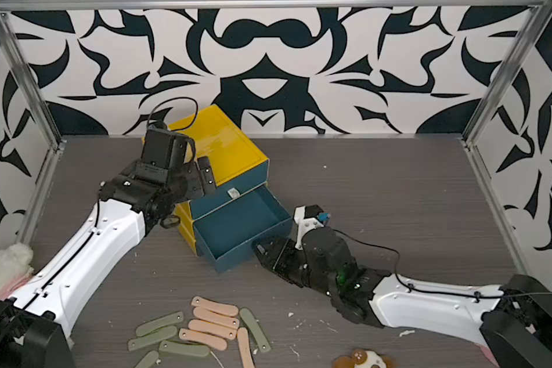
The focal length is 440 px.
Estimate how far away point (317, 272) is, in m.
0.697
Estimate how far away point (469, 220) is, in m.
1.067
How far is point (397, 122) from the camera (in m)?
1.250
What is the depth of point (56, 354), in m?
0.432
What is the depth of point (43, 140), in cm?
123.7
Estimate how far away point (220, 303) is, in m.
0.915
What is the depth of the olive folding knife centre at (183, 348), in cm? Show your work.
Endpoints: (158, 344), (208, 353)
Actual size ≈ 10.0 cm
Size in pixels = sqrt((208 - 158)^2 + (353 - 344)^2) = 51 px
Depth = focal length * actual size / size in pixels = 440 * 10.0 / 51 = 86.3 cm
